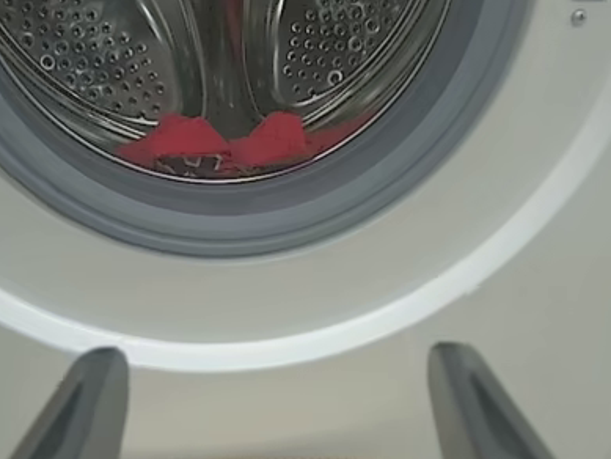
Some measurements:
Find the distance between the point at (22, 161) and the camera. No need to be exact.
Approximately 413 millimeters.
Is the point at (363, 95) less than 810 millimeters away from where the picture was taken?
Yes.
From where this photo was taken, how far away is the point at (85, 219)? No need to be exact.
Approximately 431 millimeters.
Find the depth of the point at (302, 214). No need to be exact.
Approximately 451 millimeters.
